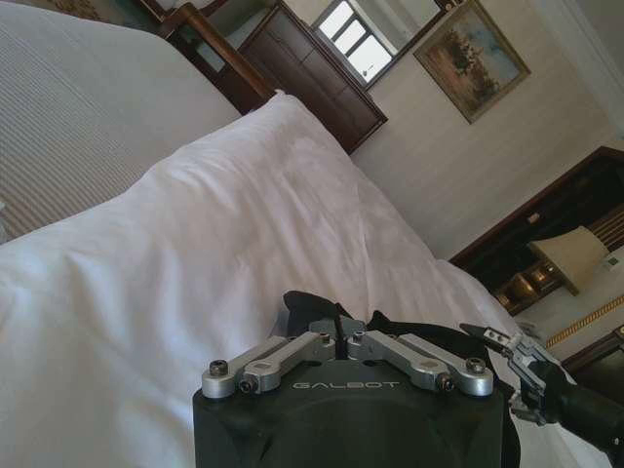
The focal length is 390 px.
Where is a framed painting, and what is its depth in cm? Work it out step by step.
Position in the image: (469, 58)
Endpoints: (442, 23), (503, 97)
Span in the image = sqrt((503 - 442)^2 + (97 - 23)^2) = 96 px
Physical span: about 80.4 cm
Distance = focal length * physical span / span in the image = 390 * 80.4 / 96 = 326.6 cm
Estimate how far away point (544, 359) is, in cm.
42.3
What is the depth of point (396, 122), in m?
3.39
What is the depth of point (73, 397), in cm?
18.7
